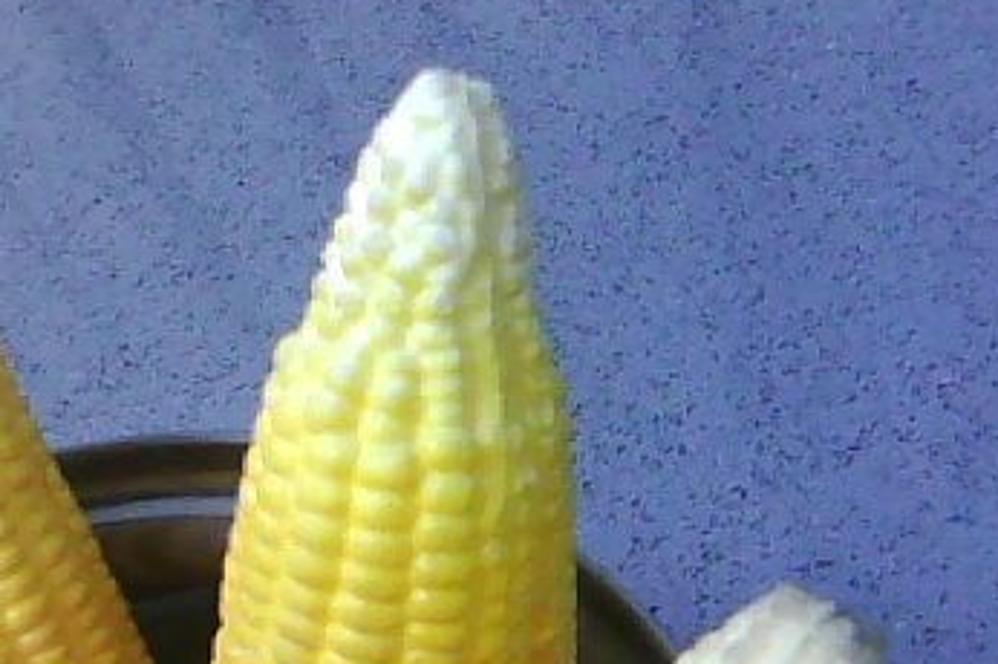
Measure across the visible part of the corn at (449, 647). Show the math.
Actual span ≈ 4.1 cm
Endpoints: (222, 628), (573, 658)
Span in the image = √((573 - 222)² + (658 - 628)²) = 352 px
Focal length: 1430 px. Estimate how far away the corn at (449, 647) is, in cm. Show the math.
Depth = focal length × actual span / span in the image = 1430 × 4.1 / 352 = 16.7 cm
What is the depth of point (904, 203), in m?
0.416
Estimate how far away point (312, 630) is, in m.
0.158
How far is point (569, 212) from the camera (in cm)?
45.9
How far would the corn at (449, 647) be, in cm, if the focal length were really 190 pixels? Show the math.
Depth = focal length × actual span / span in the image = 190 × 4.1 / 352 = 2.2 cm
